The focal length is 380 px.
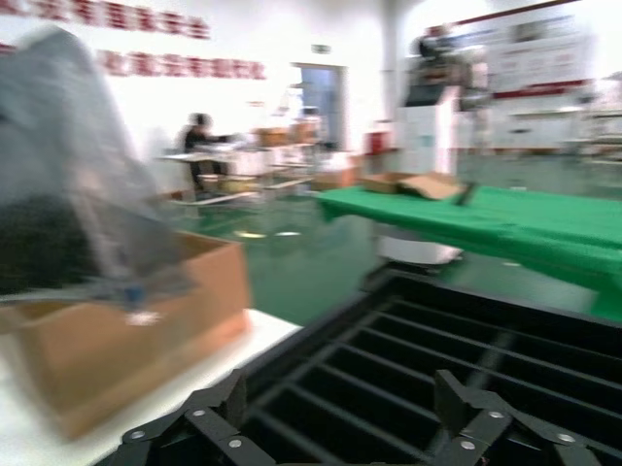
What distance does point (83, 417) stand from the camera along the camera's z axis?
1.535 feet

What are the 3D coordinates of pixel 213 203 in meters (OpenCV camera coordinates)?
(-1.208, -0.386, 4.614)

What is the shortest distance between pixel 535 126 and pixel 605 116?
865mm

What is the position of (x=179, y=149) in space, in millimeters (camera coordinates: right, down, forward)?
(-1657, -1057, 4704)

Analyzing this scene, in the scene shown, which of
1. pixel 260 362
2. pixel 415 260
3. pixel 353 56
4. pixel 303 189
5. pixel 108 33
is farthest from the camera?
pixel 353 56

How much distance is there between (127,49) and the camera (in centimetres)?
439.7

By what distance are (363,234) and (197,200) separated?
223.0cm

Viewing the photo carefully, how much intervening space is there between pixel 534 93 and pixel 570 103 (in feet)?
1.665

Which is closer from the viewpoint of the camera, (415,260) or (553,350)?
(553,350)

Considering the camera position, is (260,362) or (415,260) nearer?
(260,362)

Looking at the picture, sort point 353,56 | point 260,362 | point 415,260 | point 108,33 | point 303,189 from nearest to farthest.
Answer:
1. point 260,362
2. point 415,260
3. point 108,33
4. point 303,189
5. point 353,56

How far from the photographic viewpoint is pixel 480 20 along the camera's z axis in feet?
19.305

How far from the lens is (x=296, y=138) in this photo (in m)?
5.019

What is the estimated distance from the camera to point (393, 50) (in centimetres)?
735.5

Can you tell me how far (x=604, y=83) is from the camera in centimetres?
502.3

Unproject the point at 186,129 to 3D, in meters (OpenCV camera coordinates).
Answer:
(-1.563, -1.302, 4.672)

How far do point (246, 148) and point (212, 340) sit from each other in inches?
166.85

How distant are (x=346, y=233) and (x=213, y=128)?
2.885 metres

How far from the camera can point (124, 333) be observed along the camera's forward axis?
491 mm

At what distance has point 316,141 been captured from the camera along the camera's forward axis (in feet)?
17.882

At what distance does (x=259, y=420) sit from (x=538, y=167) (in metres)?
5.919

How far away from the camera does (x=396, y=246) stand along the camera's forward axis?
7.727ft

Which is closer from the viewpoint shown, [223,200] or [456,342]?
[456,342]
